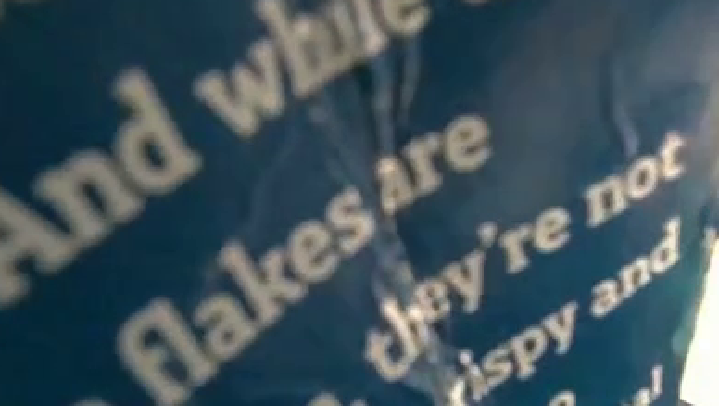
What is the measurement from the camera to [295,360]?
0.152 ft

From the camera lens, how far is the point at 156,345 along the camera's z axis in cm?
4.1

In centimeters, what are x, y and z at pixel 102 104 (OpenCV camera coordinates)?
(-1.6, -0.6, 3.7)

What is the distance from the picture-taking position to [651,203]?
61 millimetres

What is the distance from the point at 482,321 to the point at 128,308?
31 mm

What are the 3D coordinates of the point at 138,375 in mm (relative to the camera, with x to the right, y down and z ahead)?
(-16, 12, 41)

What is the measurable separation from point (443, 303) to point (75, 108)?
3.4cm

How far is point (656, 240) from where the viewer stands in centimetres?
6.2

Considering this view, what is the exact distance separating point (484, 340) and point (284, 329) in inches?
0.80

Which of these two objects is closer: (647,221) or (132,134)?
(132,134)

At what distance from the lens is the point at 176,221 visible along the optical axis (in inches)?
1.59

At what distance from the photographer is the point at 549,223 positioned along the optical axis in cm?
5.7

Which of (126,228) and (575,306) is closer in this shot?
(126,228)

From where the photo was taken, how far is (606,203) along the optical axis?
0.194ft

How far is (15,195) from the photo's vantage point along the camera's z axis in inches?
1.41

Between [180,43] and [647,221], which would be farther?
[647,221]

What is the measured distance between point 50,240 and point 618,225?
5.0 centimetres

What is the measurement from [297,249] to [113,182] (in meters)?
0.014

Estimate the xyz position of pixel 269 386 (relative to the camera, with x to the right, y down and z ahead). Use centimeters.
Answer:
(-0.7, 1.4, 4.6)

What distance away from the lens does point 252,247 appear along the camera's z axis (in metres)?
0.044
